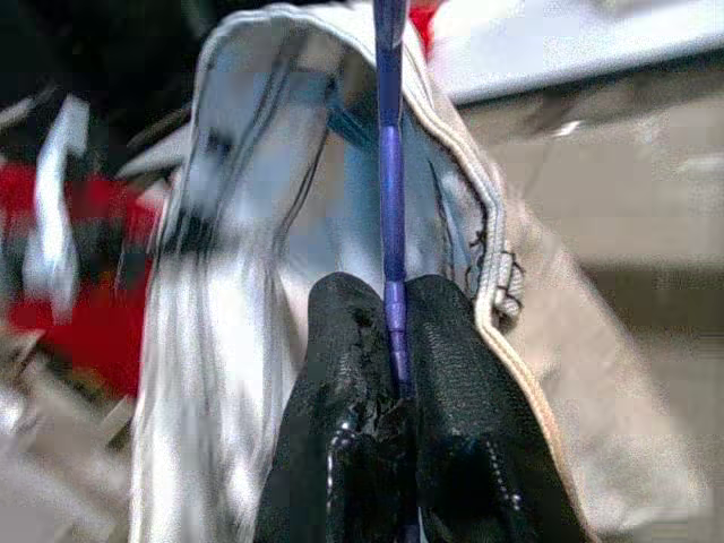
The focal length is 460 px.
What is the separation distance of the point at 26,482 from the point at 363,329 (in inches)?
42.92

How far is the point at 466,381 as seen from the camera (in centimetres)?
6.2

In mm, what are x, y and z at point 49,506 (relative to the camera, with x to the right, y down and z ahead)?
(-608, 468, 892)

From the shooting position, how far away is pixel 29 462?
871 millimetres

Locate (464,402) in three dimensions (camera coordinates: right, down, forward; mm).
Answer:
(13, 18, 60)

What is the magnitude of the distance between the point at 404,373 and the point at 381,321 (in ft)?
0.037

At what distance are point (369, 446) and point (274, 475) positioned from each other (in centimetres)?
1.3

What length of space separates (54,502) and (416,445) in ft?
3.729

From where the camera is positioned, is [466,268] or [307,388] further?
[466,268]

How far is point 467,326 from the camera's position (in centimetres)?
7.4

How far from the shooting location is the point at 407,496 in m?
0.062

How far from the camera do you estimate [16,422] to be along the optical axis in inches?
32.04

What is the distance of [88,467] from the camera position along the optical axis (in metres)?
0.981

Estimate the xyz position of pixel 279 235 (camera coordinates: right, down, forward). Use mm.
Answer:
(-31, -12, 177)

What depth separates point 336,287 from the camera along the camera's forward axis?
8.8cm

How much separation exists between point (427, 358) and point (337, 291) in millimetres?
25

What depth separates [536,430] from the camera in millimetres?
60

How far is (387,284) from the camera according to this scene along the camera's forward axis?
3.50 inches
